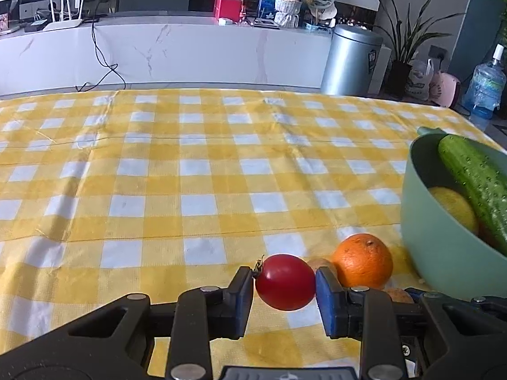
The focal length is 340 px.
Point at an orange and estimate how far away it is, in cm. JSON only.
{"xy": [362, 259], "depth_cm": 22.3}
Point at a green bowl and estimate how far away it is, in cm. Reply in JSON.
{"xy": [455, 263], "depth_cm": 20.1}
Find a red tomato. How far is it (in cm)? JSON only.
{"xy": [285, 281], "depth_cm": 15.0}
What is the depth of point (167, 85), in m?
1.503
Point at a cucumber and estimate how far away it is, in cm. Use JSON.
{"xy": [492, 196], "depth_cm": 22.7}
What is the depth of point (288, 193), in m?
0.317
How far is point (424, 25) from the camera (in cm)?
194.0
